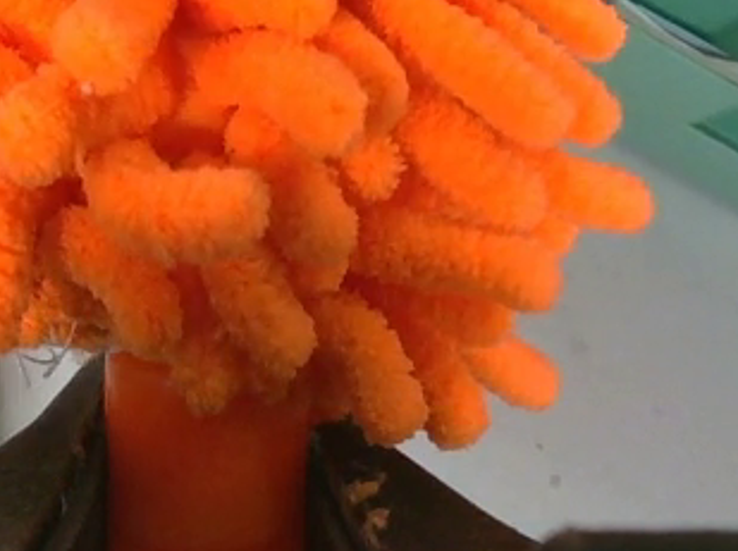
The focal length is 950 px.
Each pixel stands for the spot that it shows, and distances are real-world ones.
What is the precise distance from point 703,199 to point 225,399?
0.51m

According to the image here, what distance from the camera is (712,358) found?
21.78 inches

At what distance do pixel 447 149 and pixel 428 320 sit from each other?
0.02m

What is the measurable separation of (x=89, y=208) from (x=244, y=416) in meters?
0.03

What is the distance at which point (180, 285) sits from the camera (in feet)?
0.30

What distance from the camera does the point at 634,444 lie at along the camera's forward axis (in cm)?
52.7

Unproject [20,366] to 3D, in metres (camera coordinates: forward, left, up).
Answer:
(0.411, 0.158, -0.041)

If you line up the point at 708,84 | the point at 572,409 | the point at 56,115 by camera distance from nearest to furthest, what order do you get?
the point at 56,115 < the point at 708,84 < the point at 572,409

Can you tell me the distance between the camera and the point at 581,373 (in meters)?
0.52

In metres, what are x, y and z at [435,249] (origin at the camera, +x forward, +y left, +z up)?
(0.100, -0.007, 0.003)

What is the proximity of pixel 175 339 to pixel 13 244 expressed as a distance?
1.8 cm

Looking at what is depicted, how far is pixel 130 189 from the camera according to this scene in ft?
0.27

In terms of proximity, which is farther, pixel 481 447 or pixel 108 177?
pixel 481 447

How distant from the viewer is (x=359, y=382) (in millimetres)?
100

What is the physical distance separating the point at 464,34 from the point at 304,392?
0.136ft

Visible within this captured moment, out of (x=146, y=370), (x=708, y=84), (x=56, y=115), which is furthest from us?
(x=708, y=84)

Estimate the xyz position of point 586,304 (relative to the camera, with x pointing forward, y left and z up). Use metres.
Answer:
(0.528, -0.114, -0.015)

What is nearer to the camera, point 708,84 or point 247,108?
point 247,108

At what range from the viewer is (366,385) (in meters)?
0.10

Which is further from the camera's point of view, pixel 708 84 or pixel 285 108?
pixel 708 84

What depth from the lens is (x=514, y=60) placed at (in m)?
0.09

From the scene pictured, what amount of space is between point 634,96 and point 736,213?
0.12 metres

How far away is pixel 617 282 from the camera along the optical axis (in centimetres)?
53.6
